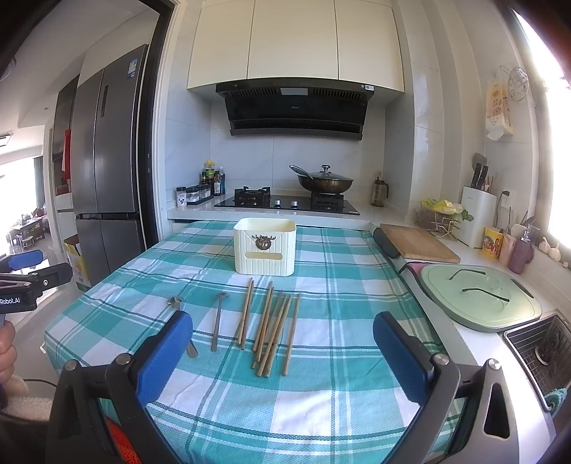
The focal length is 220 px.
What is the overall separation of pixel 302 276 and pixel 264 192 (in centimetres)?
75.9

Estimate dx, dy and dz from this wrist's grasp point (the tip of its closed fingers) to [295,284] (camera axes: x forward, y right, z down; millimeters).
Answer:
(412, 33, 56)

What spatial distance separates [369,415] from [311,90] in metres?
1.343

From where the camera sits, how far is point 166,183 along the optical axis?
1.003 m

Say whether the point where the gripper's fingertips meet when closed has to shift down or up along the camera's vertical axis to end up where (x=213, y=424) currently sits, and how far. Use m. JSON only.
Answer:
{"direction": "down", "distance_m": 0.184}

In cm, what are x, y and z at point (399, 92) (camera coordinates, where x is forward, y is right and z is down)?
(85.6, 65.0, -85.7)

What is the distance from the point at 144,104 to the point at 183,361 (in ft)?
3.784

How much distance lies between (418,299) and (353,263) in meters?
0.256

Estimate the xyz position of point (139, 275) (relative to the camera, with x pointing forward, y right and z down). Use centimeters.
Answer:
(52.7, -40.5, 8.1)

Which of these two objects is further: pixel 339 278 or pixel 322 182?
pixel 322 182

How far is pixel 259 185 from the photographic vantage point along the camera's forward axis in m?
1.509

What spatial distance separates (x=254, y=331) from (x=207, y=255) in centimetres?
38.2

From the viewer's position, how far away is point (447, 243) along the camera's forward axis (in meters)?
0.687

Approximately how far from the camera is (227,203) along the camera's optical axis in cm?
116.3

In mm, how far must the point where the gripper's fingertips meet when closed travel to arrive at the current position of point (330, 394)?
221

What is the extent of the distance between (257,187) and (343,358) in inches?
53.85

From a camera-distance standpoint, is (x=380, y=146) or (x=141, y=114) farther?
(x=380, y=146)

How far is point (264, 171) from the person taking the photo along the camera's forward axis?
147.0 cm

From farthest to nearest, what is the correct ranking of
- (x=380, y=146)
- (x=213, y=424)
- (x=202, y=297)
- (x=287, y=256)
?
1. (x=380, y=146)
2. (x=287, y=256)
3. (x=202, y=297)
4. (x=213, y=424)

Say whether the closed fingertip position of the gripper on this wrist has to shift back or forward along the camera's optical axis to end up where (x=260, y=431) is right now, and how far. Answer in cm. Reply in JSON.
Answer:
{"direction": "forward", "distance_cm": 6.6}

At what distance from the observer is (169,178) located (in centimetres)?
101.8

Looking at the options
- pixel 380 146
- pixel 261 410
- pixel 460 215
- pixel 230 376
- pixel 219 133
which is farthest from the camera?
pixel 219 133

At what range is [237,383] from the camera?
26.7cm

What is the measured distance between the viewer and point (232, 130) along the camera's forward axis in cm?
129.6

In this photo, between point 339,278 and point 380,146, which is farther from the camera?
point 380,146

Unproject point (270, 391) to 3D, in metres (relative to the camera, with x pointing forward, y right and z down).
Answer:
(0.259, -0.016, 0.202)

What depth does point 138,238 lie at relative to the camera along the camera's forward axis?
1.055 metres
